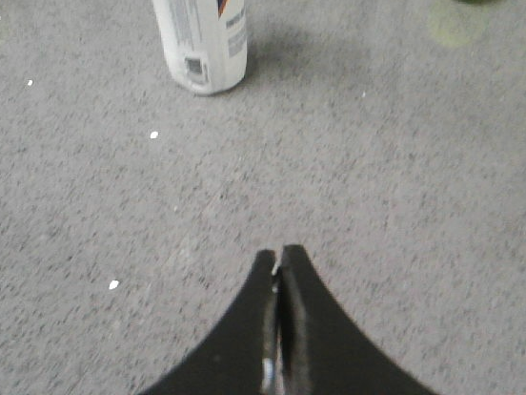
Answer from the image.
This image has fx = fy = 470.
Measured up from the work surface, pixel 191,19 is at 3.1 inches.
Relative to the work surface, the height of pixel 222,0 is 3.6 inches.
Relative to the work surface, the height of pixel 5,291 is 0.0 inches.
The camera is 10.9 inches above the work surface.
